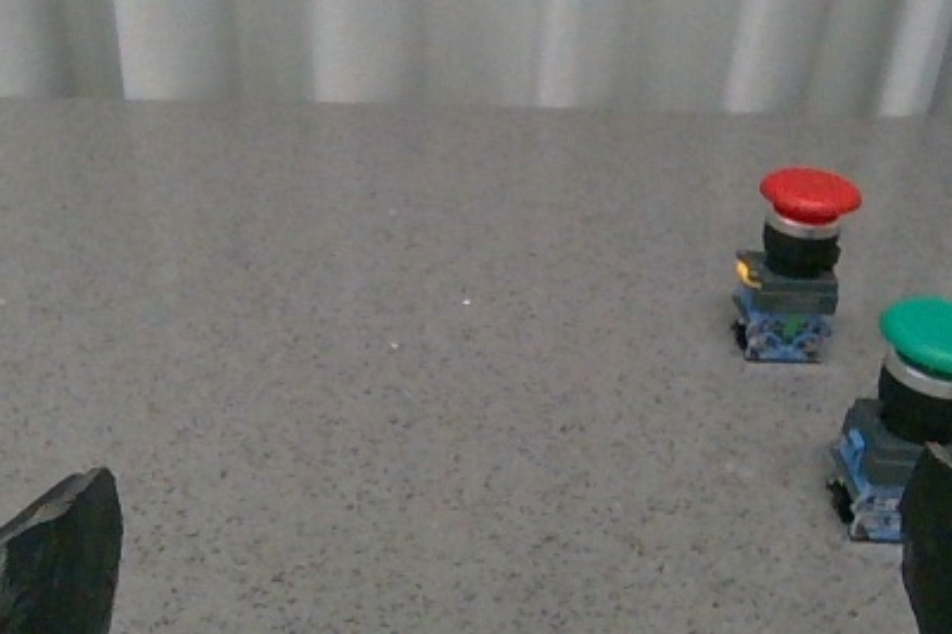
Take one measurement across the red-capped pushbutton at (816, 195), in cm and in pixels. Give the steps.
Physical span ≈ 3.6 cm
Endpoints: (765, 195), (860, 195)
Apparent span = 860 - 765 = 95 px
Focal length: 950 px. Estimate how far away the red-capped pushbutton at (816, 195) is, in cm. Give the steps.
Depth = focal length · physical span / apparent span = 950 · 3.6 / 95 = 36.0 cm
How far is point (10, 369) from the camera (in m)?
0.390
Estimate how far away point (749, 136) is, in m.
0.649
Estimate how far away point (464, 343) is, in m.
0.411
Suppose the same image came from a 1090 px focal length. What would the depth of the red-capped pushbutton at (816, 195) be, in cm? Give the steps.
Depth = focal length · physical span / apparent span = 1090 · 3.6 / 95 = 41.3 cm
